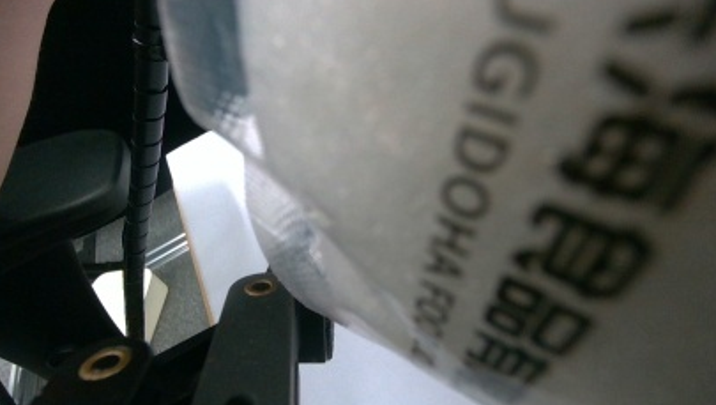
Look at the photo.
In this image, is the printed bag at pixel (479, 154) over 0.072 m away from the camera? No.
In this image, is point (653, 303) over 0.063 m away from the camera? No.
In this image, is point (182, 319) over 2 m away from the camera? No.
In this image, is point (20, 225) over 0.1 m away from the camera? Yes.
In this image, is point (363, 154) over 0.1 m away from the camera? No.
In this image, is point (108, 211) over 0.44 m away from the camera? No.
